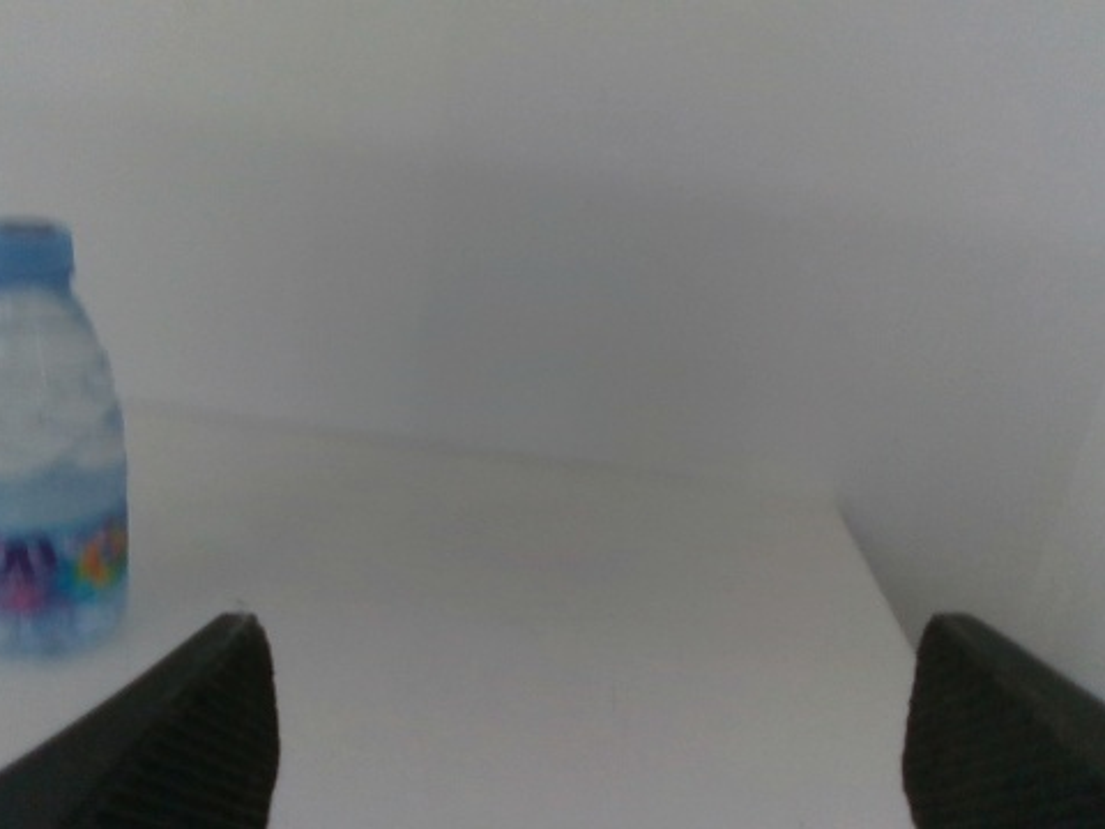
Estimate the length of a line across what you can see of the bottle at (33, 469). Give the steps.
Physical size ≈ 16.6 cm
Edges: (33, 219), (33, 652)
Size in pixels = 652 − 219 = 433 px
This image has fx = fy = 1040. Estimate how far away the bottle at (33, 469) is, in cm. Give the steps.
Distance = focal length × physical size / size in pixels = 1040 × 16.6 / 433 = 39.9 cm
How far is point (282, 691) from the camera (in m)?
0.421
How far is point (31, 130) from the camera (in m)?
0.590
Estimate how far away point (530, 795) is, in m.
0.388
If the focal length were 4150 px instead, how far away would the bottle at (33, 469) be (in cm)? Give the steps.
Distance = focal length × physical size / size in pixels = 4150 × 16.6 / 433 = 159.1 cm
